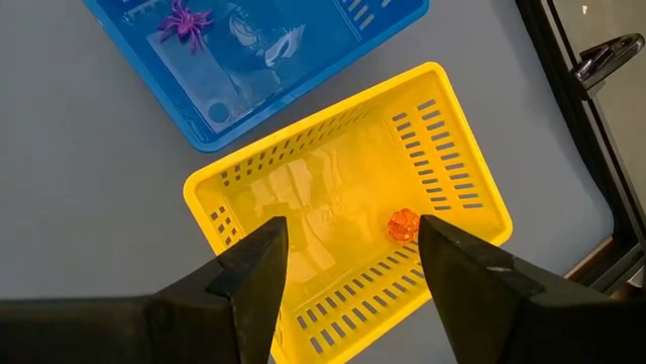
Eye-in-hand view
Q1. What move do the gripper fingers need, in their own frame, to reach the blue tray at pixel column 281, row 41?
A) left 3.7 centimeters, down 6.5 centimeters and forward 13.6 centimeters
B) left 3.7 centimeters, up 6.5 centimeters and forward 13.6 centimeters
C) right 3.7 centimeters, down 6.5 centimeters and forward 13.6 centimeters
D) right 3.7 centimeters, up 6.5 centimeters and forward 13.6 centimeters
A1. B

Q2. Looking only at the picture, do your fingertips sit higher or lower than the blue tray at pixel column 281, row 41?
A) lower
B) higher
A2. A

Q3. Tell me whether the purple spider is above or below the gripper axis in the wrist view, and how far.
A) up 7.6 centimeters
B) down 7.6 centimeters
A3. A

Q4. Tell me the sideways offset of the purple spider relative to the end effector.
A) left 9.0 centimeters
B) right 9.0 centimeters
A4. A

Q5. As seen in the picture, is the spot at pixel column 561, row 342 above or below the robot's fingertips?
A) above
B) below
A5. B

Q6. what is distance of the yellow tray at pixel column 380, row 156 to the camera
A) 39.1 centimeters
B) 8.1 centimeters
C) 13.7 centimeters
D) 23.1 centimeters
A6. D

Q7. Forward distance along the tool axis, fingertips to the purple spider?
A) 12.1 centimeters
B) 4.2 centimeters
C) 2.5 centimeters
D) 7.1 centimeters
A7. A

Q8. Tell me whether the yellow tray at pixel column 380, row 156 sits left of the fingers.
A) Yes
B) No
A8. B

